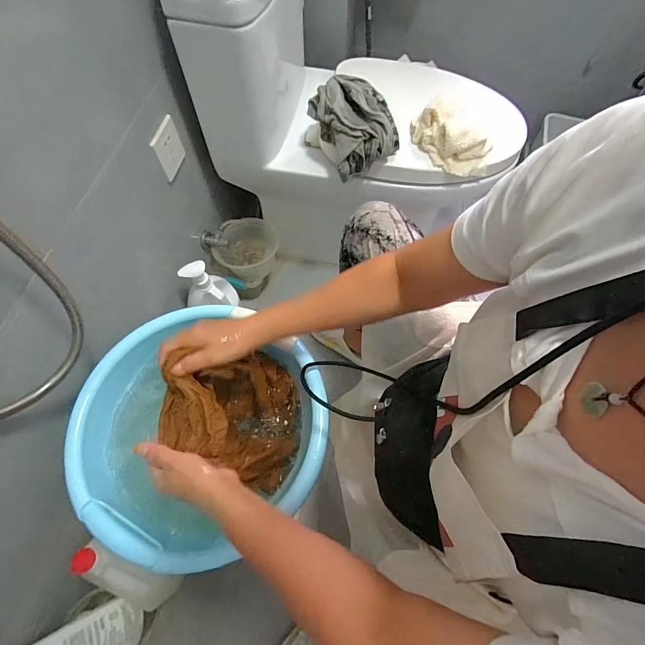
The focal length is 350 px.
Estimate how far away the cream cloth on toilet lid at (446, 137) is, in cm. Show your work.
Edges: (421, 110), (482, 171)
Actual size ~ 17.6 cm
Size in the image = sqrt((482 - 421)**2 + (171 - 110)**2) = 86 px
Distance from the camera = focal length * actual size / size in the image = 350 * 17.6 / 86 = 71.6 cm
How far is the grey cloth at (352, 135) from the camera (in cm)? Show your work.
Edges: (317, 88), (387, 159)
Actual size ~ 20.8 cm
Size in the image = sqrt((387 - 317)**2 + (159 - 88)**2) = 100 px
Distance from the camera = focal length * actual size / size in the image = 350 * 20.8 / 100 = 72.8 cm
